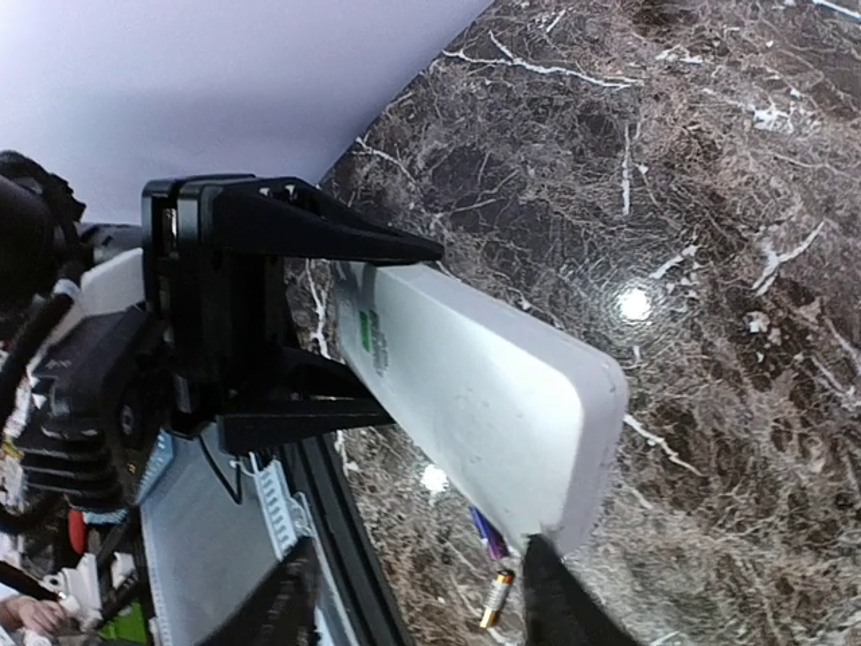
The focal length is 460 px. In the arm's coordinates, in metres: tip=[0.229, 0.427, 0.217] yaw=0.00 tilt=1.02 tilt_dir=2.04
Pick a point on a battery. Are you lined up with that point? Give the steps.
Battery: pixel (498, 598)
Going straight down, the gripper lands at: (621, 521)
Error right in the image ≈ -0.085 m
Error up in the image ≈ -0.049 m
Image right, in the arm's axes = (cos(yaw), sin(yaw)) = (cos(0.00), sin(0.00)) = (1.000, 0.000)
Image up, in the arm's axes = (-sin(yaw), cos(yaw)) = (0.000, 1.000)
Move = error right * image right + error up * image up = -0.085 * (1.000, 0.000) + (-0.049) * (0.000, 1.000) = (-0.085, -0.049) m
Target = tip + move = (0.229, 0.427) + (-0.085, -0.049) = (0.144, 0.378) m
Distance to move = sqrt((-0.085)^2 + (-0.049)^2) = 0.098 m
Lined up (within 0.02 m)? 0.098 >= 0.02, so no
